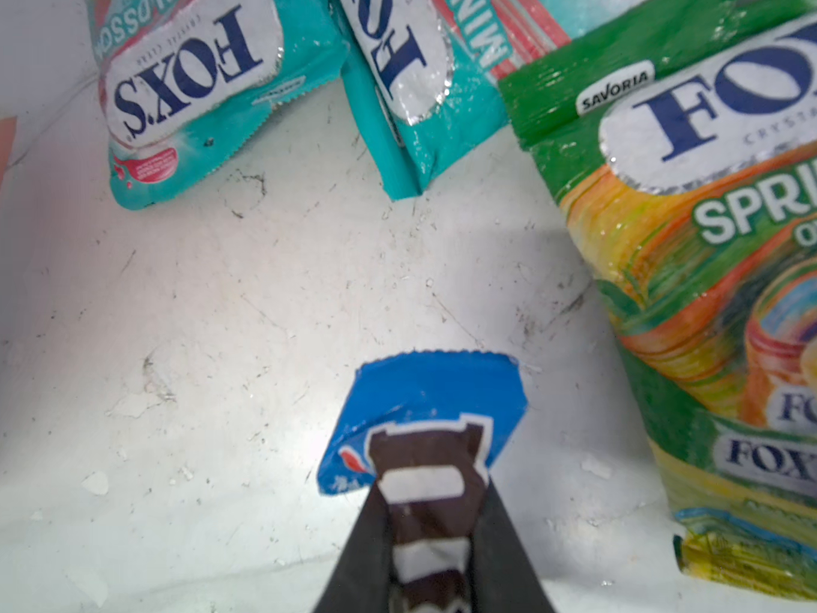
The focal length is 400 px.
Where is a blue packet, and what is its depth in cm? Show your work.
Pixel: (433, 392)
Endpoints: (333, 431), (524, 394)
Size in the image = √((524 - 333)² + (431 - 394)²) = 195 px
Physical size ≈ 4.2 cm
Distance = focal length · physical size / size in the image = 400 · 4.2 / 195 = 8.6 cm
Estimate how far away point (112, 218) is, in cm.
20.3
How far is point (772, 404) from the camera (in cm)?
10.0
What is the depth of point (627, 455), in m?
0.135
